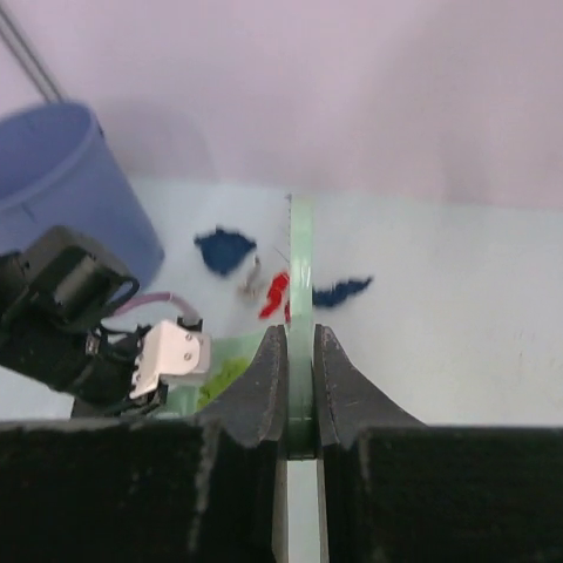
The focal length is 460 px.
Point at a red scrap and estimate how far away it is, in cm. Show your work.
Location: (275, 296)
Edges: (267, 318), (285, 271)
Size in the image = √((285 − 267)² + (318 − 271)²) = 50 px
Actual size ≈ 8.2 cm
Distance from the camera = focal length × actual size ÷ size in the image = 460 × 8.2 ÷ 50 = 75.4 cm
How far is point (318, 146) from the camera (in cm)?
75.3
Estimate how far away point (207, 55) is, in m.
0.69
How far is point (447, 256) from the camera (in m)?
0.68
